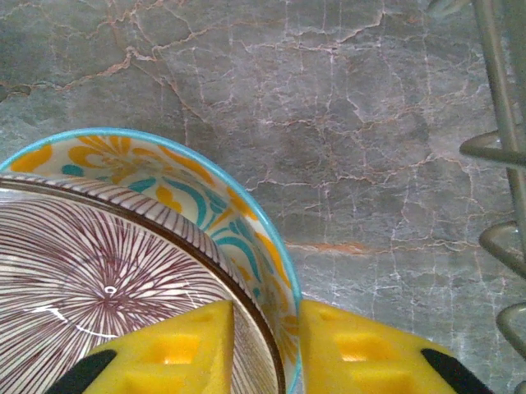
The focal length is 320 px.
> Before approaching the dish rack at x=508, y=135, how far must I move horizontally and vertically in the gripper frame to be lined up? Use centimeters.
Right by 9 centimeters / up by 4 centimeters
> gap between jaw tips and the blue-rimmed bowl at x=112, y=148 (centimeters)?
Around 7 centimeters
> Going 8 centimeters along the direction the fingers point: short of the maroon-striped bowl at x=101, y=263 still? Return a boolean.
False
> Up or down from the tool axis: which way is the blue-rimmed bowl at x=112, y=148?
Up
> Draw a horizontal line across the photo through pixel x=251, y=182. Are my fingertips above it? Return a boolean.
False
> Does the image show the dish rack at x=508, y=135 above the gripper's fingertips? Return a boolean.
True
